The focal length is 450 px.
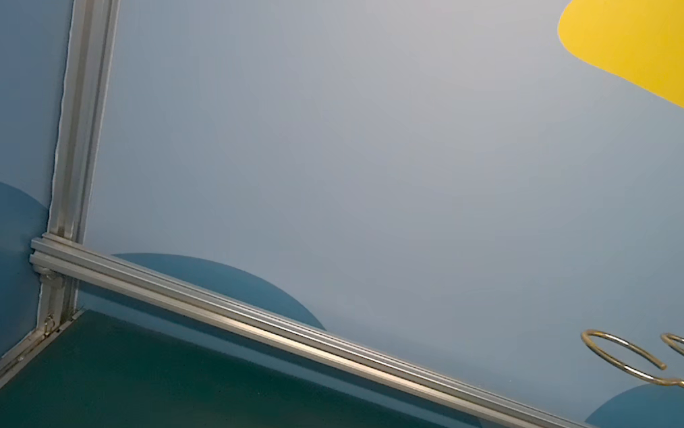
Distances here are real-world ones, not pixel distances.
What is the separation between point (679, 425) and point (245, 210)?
698mm

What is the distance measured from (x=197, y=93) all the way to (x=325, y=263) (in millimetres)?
247

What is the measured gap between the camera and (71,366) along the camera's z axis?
1.514ft

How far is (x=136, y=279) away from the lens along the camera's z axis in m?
0.558

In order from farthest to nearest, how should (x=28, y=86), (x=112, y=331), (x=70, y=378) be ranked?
(x=112, y=331), (x=28, y=86), (x=70, y=378)

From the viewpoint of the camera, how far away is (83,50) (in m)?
0.518

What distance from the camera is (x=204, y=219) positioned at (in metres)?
0.582

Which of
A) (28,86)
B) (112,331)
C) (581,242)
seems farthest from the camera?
(581,242)

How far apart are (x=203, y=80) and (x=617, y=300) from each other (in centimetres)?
58.9

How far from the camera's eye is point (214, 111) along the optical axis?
0.547 metres

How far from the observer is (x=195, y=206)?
0.579 m

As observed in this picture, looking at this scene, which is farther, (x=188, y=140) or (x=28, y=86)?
(x=188, y=140)

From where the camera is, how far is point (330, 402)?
0.560m

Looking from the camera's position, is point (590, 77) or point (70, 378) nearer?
point (70, 378)

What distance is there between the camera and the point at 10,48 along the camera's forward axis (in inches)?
17.53

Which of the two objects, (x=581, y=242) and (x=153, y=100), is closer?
(x=153, y=100)

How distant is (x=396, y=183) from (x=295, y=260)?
16.1cm

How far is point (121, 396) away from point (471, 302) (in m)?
0.440

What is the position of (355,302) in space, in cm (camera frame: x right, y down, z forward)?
(1.6, 11.7, 61.2)

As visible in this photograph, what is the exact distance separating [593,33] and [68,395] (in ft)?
2.136

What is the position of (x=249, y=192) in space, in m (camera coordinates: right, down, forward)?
(-0.118, -0.020, 0.573)

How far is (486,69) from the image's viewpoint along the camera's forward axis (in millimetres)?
532

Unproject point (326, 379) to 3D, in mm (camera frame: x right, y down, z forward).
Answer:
(-22, 209, 588)
